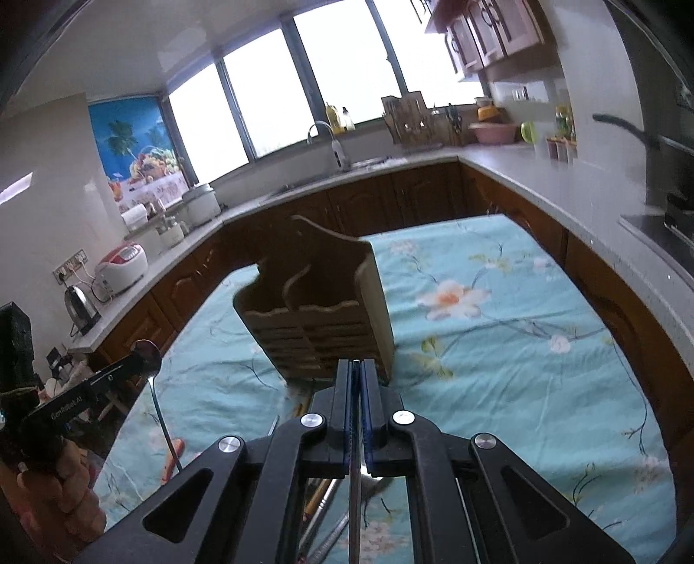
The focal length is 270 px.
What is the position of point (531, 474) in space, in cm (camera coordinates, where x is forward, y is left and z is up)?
(4.6, -4.6, -4.6)

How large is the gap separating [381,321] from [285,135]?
7.211 ft

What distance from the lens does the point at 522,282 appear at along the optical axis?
34.2cm

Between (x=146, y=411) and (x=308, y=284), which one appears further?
(x=146, y=411)

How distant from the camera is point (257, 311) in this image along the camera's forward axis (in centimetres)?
28.2

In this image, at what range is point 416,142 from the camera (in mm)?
1497

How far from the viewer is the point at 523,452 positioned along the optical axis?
0.553 feet

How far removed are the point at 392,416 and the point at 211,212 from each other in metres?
2.15

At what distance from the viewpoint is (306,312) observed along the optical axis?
24.7cm

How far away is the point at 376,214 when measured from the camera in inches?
57.17

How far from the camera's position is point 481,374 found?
25.4 cm

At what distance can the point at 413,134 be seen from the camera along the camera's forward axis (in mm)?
1464

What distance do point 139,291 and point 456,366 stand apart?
1228mm

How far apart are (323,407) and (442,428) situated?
0.618 ft

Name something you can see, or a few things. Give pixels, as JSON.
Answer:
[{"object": "spoon", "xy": [150, 360]}, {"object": "thin metal utensil", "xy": [355, 495]}]

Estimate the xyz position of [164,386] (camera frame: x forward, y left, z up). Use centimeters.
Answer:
(39.8, 36.2, -17.2)

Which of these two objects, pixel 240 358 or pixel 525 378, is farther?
pixel 240 358

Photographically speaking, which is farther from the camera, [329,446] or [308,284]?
[308,284]
